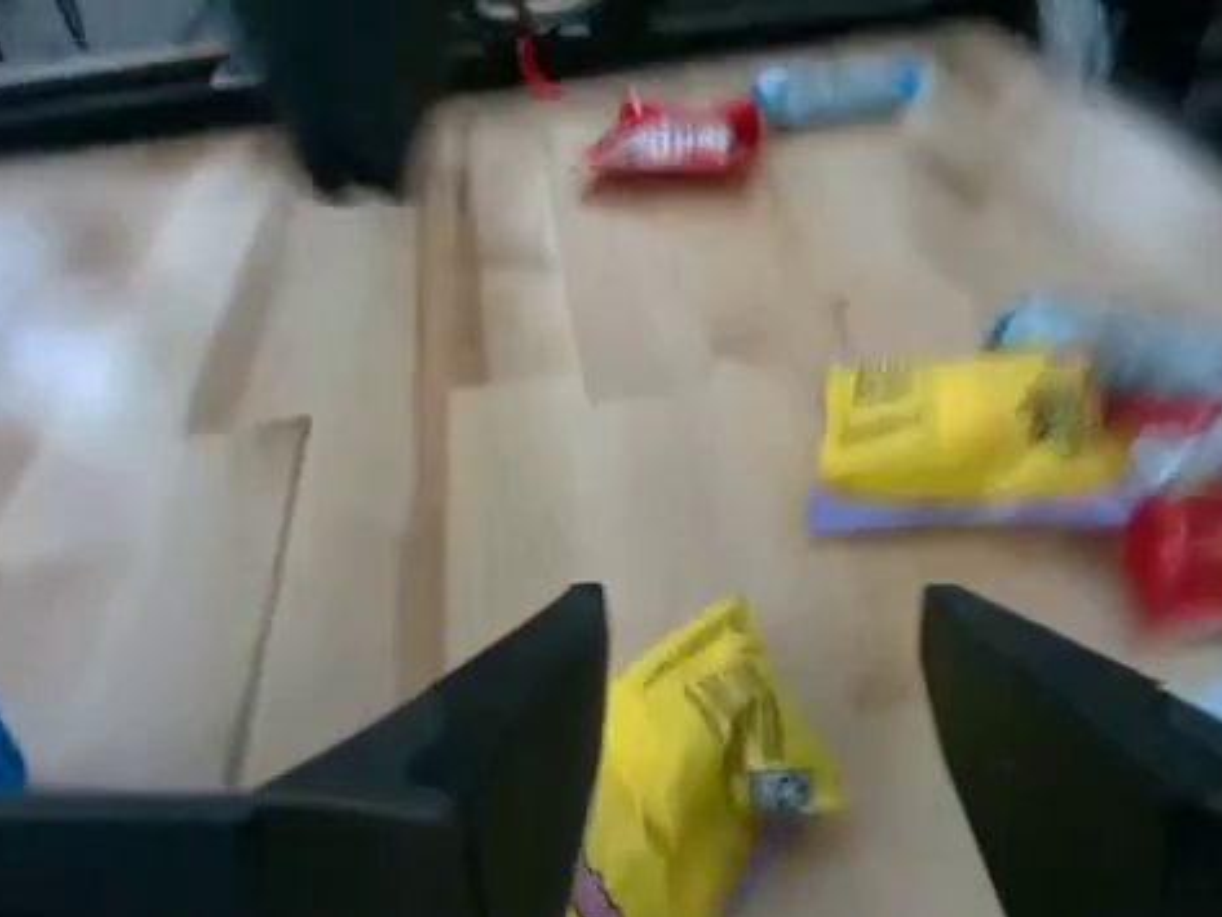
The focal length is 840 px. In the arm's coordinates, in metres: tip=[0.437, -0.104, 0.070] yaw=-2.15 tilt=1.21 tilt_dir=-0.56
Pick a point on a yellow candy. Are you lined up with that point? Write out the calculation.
Yellow candy: at (691, 760)
Where the gripper would land if lowered vertically: (769, 871)
Offset right in the picture ≈ -0.013 m
Offset up in the picture ≈ 0.009 m
Picture right, in the arm's axes = (cos(yaw), sin(yaw)) = (cos(-2.15), sin(-2.15)) = (-0.547, -0.837)
Picture up, in the arm's axes = (-sin(yaw), cos(yaw)) = (0.837, -0.547)
Move = offset right × picture right + offset up × picture up = -0.013 × (-0.547, -0.837) + 0.009 × (0.837, -0.547) = (0.015, 0.006) m
Target = tip + move = (0.437, -0.104) + (0.015, 0.006) = (0.452, -0.098) m
Length of the move = √(0.015² + 0.006²) = 0.016 m
Lined up (within 0.02 m)? 0.016 < 0.02, so yes
